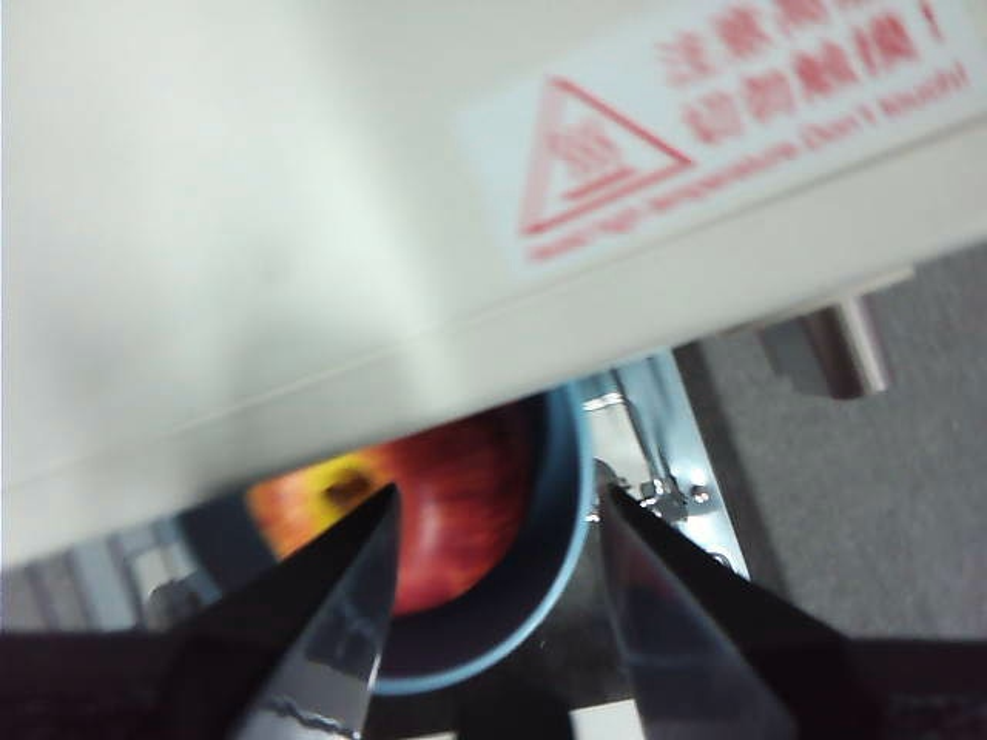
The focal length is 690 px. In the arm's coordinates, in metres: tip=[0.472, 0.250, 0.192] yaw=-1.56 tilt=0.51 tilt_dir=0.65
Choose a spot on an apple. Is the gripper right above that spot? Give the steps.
Apple: pixel (448, 509)
Where the gripper would land: (556, 478)
Gap right in the image ≈ -0.022 m
Gap up in the image ≈ -0.007 m
Image right, in the arm's axes = (cos(yaw), sin(yaw)) = (cos(-1.56), sin(-1.56)) = (0.011, -1.000)
Image up, in the arm's axes = (-sin(yaw), cos(yaw)) = (1.000, 0.011)
Move = gap right × image right + gap up × image up = -0.022 × (0.011, -1.000) + (-0.007) × (1.000, 0.011) = (-0.007, 0.022) m
Target = tip + move = (0.472, 0.250) + (-0.007, 0.022) = (0.465, 0.272) m
Length of the move = √((-0.007)² + 0.022²) = 0.023 m
Lined up (within 0.02 m)? 0.023 ≥ 0.02, so no
